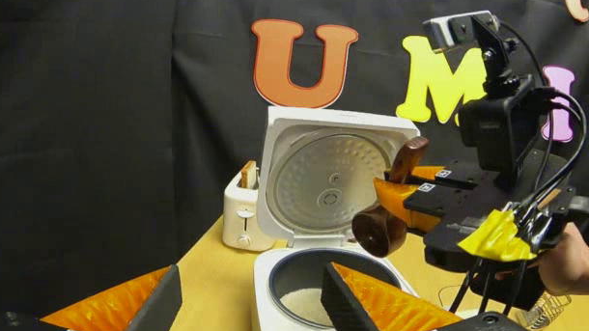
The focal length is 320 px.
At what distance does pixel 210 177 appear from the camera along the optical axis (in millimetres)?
969

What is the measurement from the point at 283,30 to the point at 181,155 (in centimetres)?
55.2

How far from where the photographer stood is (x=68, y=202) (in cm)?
61.8

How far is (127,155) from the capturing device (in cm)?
76.6

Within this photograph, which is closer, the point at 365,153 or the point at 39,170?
the point at 365,153

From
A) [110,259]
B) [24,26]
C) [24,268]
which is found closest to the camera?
[24,26]

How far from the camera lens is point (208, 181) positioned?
975 mm

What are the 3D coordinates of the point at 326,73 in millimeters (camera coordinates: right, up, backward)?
(99, 300, -859)

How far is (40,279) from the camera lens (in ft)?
1.799

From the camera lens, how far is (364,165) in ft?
1.455

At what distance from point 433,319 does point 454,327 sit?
16mm

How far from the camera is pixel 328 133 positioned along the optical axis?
39.8 cm

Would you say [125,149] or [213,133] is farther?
[213,133]

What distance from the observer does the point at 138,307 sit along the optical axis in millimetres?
102

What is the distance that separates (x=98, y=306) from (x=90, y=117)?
71.2cm

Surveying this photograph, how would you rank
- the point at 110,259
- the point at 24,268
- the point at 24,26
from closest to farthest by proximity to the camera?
1. the point at 24,26
2. the point at 24,268
3. the point at 110,259

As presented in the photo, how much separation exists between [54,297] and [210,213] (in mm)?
613

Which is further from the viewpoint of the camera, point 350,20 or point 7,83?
point 350,20

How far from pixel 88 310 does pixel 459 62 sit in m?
1.024

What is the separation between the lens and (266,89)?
88.0cm

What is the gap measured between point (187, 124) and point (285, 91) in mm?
327

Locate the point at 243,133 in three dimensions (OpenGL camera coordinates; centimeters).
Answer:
(-15.2, 10.8, -91.2)

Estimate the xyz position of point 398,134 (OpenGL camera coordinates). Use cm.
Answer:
(14.8, 4.6, -41.7)
